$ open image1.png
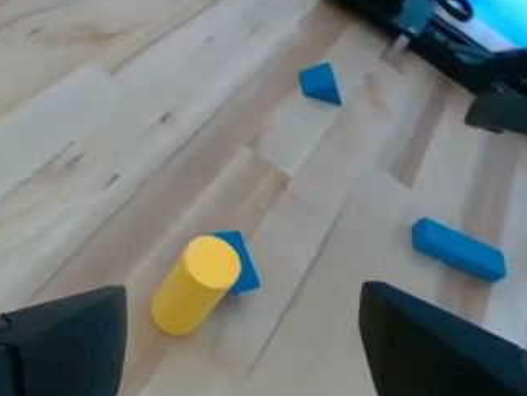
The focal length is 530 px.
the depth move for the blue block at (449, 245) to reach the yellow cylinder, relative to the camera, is closer
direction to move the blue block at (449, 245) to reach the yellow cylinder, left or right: left
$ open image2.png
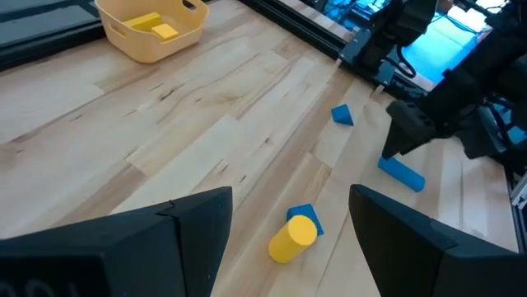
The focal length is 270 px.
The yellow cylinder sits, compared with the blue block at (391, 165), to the left in the photo.
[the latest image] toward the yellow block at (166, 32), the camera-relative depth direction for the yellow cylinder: farther
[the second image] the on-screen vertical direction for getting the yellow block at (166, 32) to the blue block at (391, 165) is down
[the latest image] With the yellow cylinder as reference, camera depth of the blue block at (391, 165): farther.
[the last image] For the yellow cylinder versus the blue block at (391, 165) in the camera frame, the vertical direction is down.
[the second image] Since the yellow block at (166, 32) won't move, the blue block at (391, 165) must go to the left in the image to meet it.
